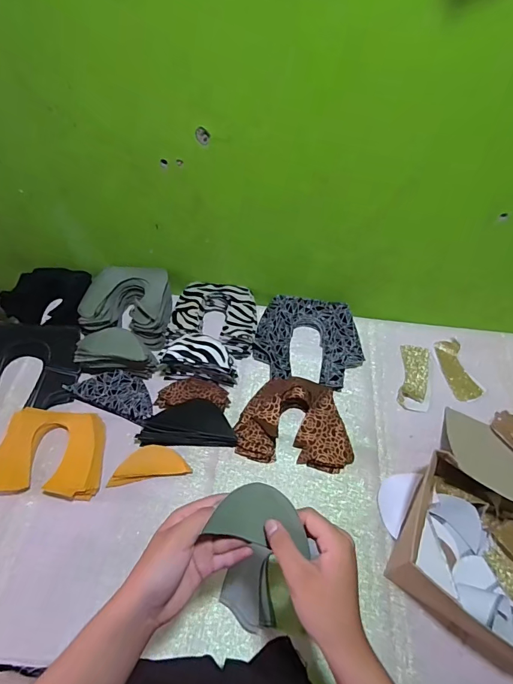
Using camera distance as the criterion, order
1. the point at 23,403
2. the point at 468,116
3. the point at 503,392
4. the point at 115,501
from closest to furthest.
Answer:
1. the point at 468,116
2. the point at 115,501
3. the point at 23,403
4. the point at 503,392

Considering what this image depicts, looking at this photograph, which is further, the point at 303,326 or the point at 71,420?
the point at 303,326

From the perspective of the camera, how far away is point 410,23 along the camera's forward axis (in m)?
0.433

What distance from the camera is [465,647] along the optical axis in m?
0.500

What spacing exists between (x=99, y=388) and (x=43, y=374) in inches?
4.26

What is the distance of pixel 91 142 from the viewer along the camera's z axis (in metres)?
0.579

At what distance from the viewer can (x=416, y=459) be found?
64.8 cm

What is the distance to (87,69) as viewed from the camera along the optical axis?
1.632ft

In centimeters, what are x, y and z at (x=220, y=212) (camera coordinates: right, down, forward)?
(-6.0, -21.2, 64.1)

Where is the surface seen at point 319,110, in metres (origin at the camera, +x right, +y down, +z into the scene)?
(0.083, -0.305, 0.514)

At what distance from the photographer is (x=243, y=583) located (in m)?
0.522

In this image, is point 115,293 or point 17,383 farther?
point 115,293

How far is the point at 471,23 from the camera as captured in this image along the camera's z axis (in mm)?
422

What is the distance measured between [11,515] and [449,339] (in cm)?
80.4

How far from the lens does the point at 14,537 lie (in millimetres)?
554

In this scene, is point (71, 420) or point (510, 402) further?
point (510, 402)

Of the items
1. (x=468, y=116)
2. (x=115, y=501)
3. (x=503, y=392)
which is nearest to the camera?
(x=468, y=116)

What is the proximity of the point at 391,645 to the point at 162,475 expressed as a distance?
380 millimetres

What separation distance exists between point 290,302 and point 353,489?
1.191ft

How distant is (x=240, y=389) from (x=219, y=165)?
0.369m

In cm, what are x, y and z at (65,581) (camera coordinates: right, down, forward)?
(-25.7, 32.2, 52.4)

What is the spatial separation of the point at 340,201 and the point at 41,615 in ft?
2.351

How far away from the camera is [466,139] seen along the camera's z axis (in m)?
0.509
